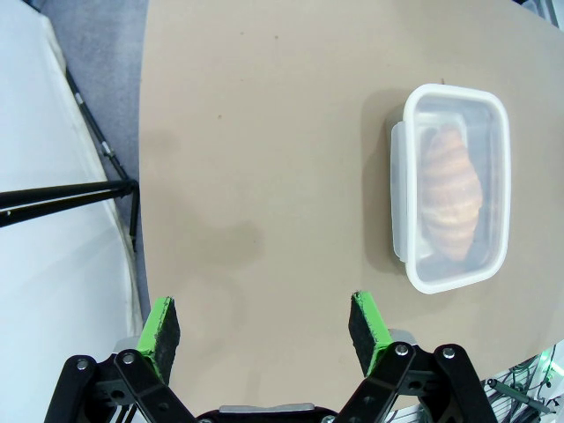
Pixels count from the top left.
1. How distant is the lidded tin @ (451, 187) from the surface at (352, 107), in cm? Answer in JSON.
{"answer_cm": 14.6}
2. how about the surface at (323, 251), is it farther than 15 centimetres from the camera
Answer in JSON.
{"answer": true}
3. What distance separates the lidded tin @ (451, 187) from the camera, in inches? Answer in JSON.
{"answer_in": 12.9}
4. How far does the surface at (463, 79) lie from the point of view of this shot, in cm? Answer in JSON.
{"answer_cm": 30.9}
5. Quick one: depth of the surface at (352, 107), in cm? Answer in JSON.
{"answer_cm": 29.8}
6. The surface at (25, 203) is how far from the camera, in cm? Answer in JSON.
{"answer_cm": 41.9}
